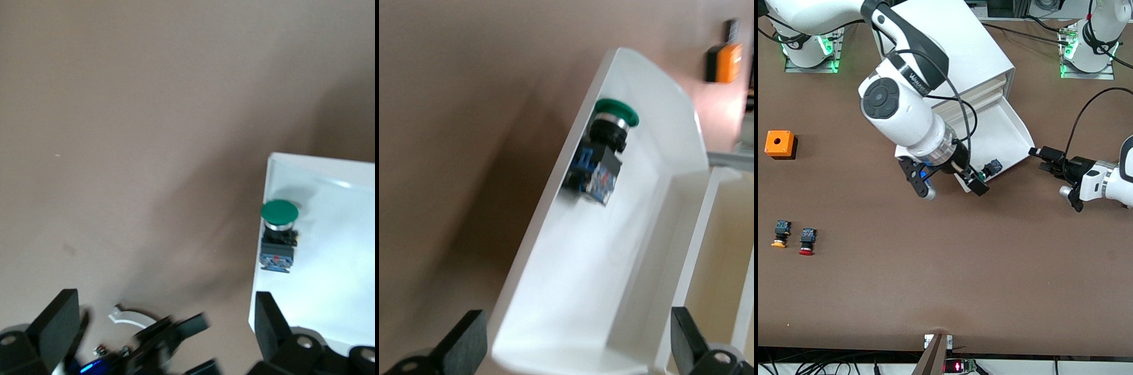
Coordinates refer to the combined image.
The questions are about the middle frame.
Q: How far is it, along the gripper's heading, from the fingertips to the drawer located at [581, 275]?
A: Estimated 12.9 centimetres.
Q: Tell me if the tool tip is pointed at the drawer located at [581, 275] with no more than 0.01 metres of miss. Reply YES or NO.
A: NO
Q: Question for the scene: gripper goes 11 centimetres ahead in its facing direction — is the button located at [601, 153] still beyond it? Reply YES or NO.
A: NO
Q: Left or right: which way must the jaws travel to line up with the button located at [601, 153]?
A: Right, judging by the image.
